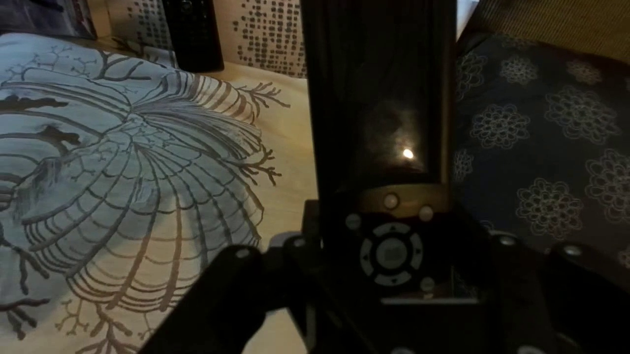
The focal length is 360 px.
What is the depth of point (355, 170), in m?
0.15
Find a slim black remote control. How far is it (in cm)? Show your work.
Position in the image: (191, 18)
Opposite edges: (171, 38), (217, 30)
Span in pixels = sqrt((217 - 171)^2 + (38 - 30)^2) = 47 px
Actual span: about 5.4 cm
Distance = focal length * actual span / span in pixels = 360 * 5.4 / 47 = 41.4 cm
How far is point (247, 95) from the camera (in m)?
0.43
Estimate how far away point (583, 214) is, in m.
0.43
